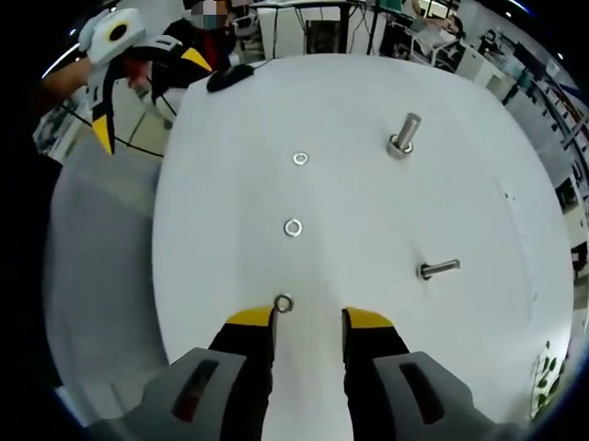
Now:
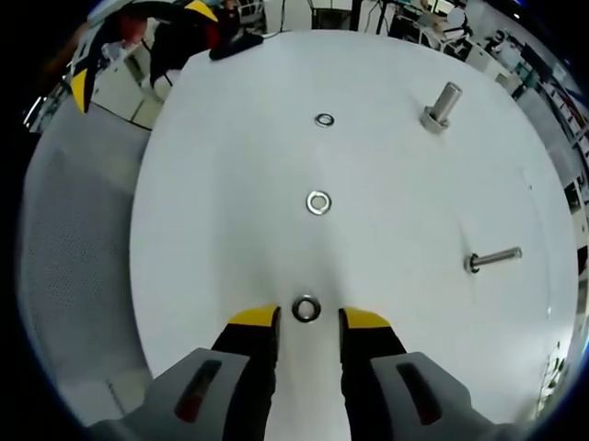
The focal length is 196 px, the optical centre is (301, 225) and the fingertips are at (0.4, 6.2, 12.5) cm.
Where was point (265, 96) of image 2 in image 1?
[254, 133]
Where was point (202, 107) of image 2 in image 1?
[205, 142]
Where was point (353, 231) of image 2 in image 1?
[319, 248]
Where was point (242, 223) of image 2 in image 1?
[239, 243]
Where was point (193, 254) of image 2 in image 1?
[205, 266]
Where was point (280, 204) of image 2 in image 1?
[265, 229]
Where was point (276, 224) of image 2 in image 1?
[263, 244]
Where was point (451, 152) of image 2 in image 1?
[413, 174]
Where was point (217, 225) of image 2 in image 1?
[221, 244]
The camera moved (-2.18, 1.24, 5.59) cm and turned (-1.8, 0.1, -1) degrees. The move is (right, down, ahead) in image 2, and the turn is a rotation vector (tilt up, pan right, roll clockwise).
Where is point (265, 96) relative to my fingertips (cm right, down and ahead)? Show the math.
In image 1: (254, 133)
Lens distortion: too large to triangulate
Depth by eye ≈ 18.5 cm
Right of the camera ≈ -4.1 cm
Down from the camera ≈ -14.7 cm
Offset = (right, down, depth) − fingertips = (-4.1, -14.7, 18.5) − (0.4, 6.2, 12.5) = (-4.5, -20.9, 6.0) cm
Would the fingertips close on that exact spot? no
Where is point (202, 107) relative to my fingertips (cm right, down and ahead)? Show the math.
In image 1: (205, 142)
Lens distortion: too large to triangulate
Depth by eye ≈ 18.6 cm
Right of the camera ≈ -12.1 cm
Down from the camera ≈ -14.6 cm
Offset = (right, down, depth) − fingertips = (-12.1, -14.6, 18.6) − (0.4, 6.2, 12.5) = (-12.5, -20.8, 6.1) cm
Would the fingertips close on that exact spot? no
